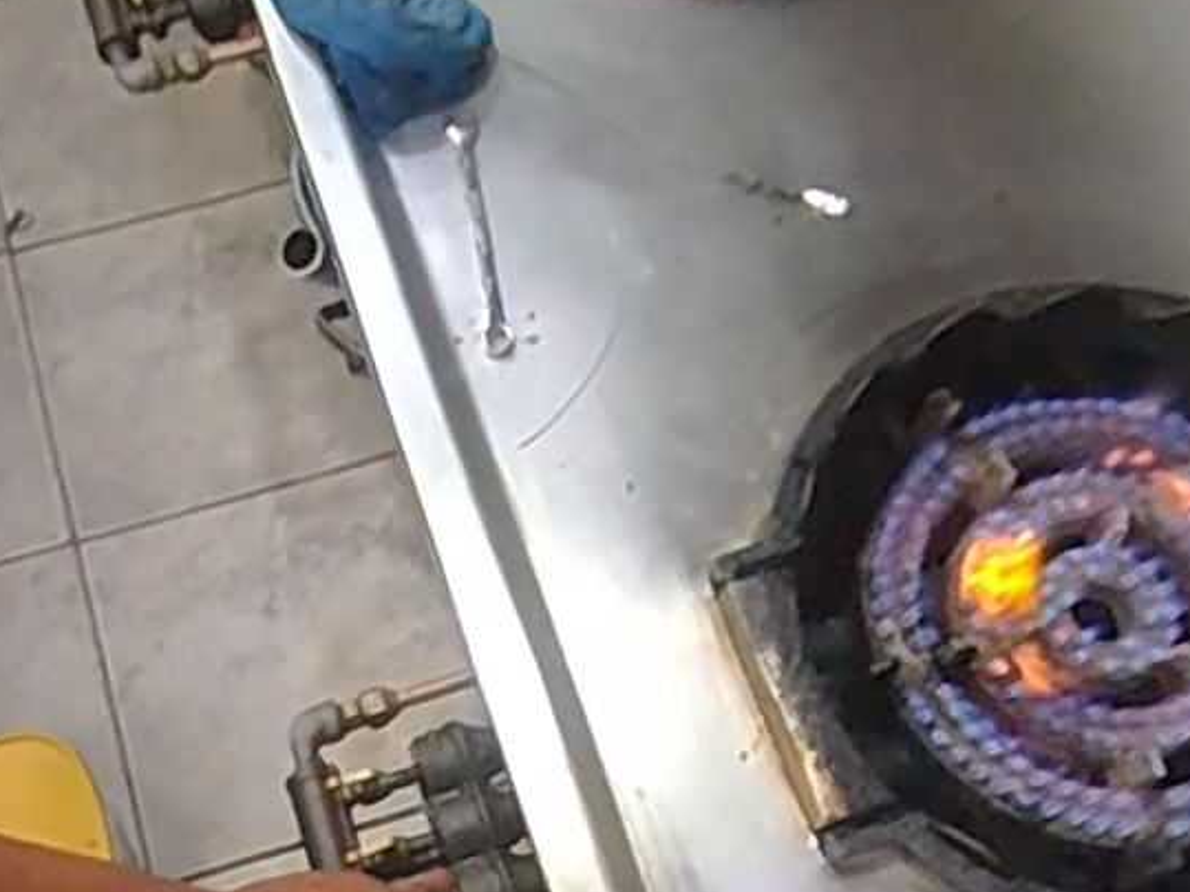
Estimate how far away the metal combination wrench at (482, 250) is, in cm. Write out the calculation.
Edge pixels: (459, 115), (503, 361)
Physical size parallel to the image plane ≈ 13.5 cm
Size in pixels = √((503 - 459)² + (361 - 115)²) = 250 px
Focal length ≈ 1360 px
Depth = focal length · physical size / size in pixels = 1360 · 13.5 / 250 = 73.4 cm
